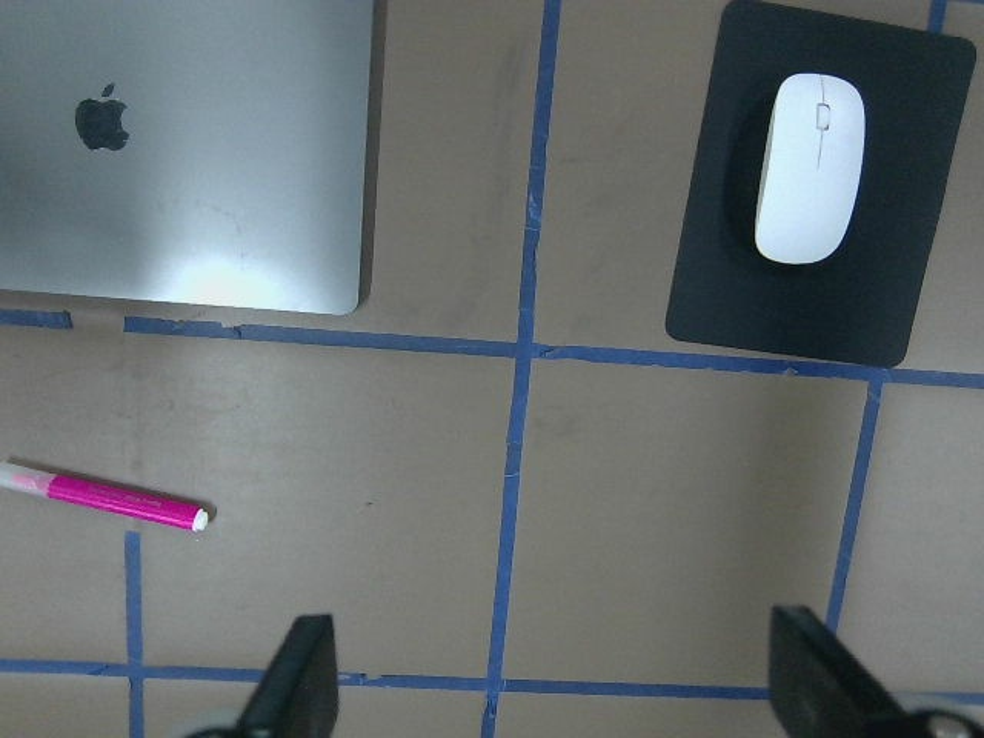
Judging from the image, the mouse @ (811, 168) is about 0.112 meters long.
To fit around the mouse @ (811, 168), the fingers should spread 0.061 meters.
